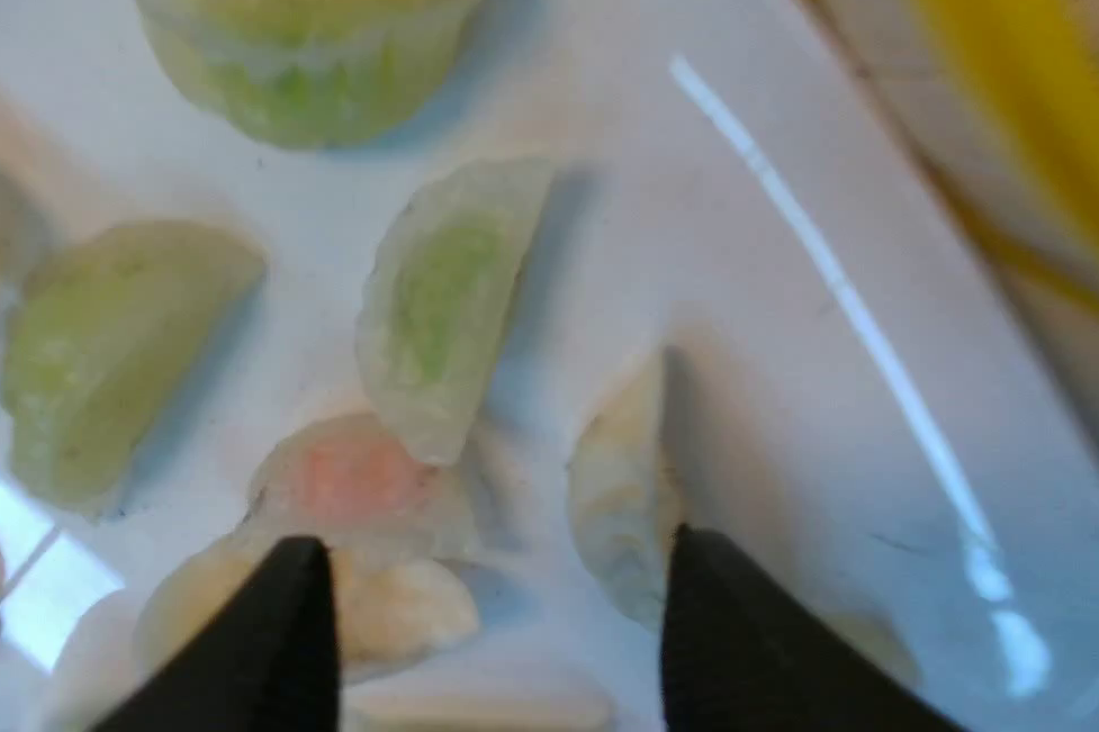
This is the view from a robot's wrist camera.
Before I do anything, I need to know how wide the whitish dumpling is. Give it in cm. ~1.9 cm
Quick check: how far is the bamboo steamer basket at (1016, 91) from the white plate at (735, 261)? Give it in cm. ~6.9 cm
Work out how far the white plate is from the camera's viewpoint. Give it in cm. ~17.3 cm
